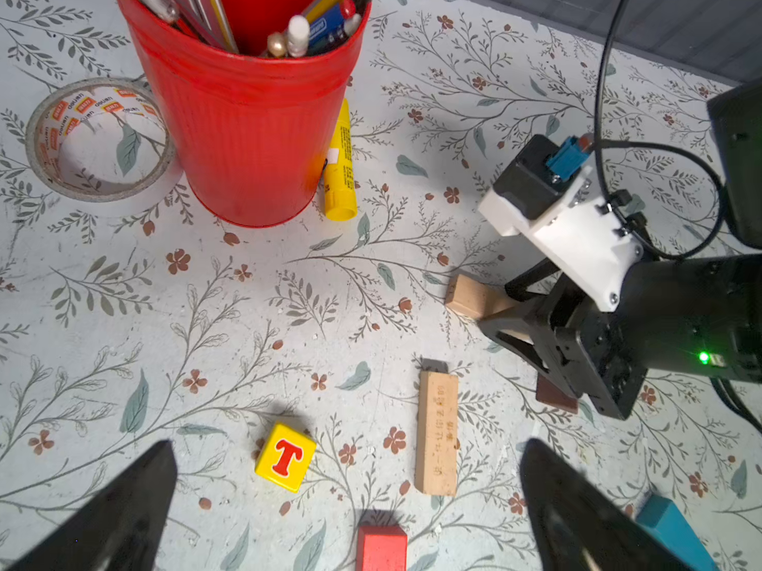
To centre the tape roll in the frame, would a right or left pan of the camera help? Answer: left
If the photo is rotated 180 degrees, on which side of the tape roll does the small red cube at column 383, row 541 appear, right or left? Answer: left
